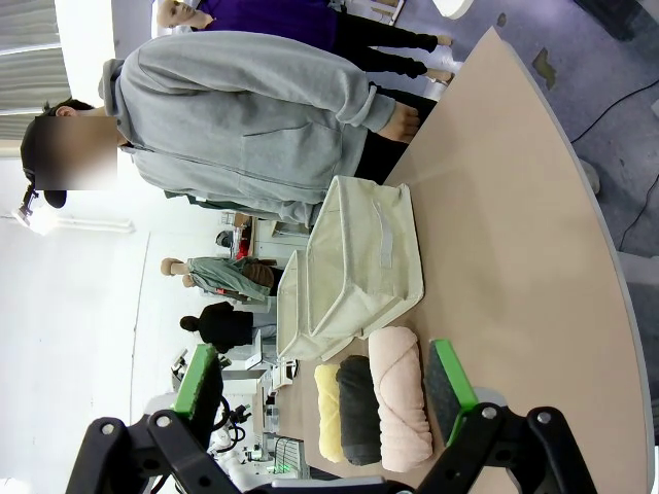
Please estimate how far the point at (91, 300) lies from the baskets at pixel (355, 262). Roughly 469.4 cm.
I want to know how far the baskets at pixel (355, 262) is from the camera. Roughly 54.2 cm.
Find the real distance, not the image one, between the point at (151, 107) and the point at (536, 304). Roughly 69.2 cm.
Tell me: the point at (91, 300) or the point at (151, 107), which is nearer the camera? The point at (151, 107).
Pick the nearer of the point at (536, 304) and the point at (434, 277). The point at (536, 304).
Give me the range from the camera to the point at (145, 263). Roughly 461.0 cm.
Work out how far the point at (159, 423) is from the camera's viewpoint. Roughly 8.6 cm.
